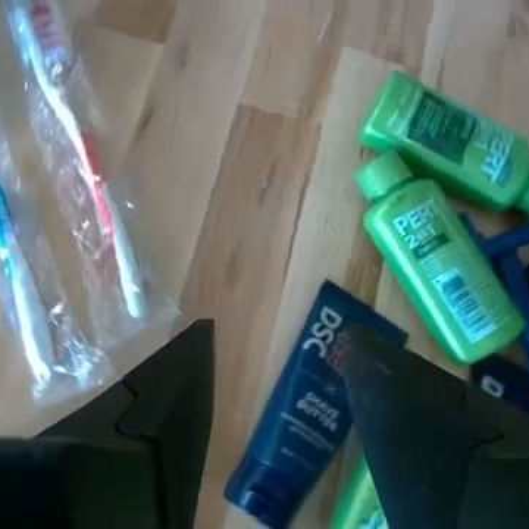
An arm moving in from the image's right side grabs the first object it reaches horizontally. Which is it, the dark blue tube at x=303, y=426 or the bright green bottle at x=466, y=309? -> the bright green bottle
Sliding a ruler held flat across the picture from its bottom edge upward, which of the bright green bottle at x=466, y=309 or the dark blue tube does the ruler reach first? -> the dark blue tube
If this photo were rotated a full 360 degrees, would the bright green bottle at x=466, y=309 end up to the left or right of the dark blue tube? -> right
Turn the image a quarter turn counterclockwise. Which of the bright green bottle at x=466, y=309 or the dark blue tube would then be further right? -> the dark blue tube
